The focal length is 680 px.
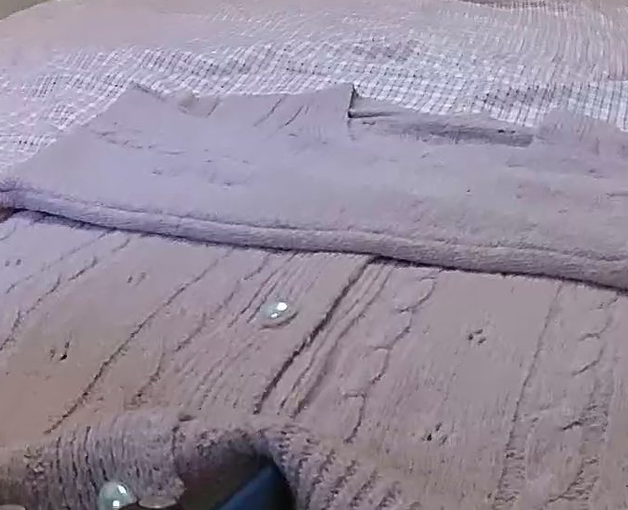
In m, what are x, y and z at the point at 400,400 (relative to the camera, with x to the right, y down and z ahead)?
(0.028, 0.048, 0.220)

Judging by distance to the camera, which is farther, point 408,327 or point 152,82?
point 152,82

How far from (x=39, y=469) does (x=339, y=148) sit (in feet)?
1.038

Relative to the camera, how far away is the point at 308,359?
0.241 metres

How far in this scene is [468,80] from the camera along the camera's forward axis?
55.3cm

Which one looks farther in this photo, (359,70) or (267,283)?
(359,70)

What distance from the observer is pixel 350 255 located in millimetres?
306

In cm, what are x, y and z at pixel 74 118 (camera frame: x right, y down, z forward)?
(-19.2, -10.7, 51.2)

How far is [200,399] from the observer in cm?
22.6

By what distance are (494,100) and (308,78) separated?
16.5cm

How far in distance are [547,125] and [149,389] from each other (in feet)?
1.070

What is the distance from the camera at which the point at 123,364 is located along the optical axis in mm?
245

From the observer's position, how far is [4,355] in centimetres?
25.1

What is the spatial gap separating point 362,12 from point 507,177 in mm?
547

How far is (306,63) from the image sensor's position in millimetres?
619

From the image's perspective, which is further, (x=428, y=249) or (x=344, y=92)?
(x=344, y=92)

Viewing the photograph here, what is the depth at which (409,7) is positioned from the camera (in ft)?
2.954
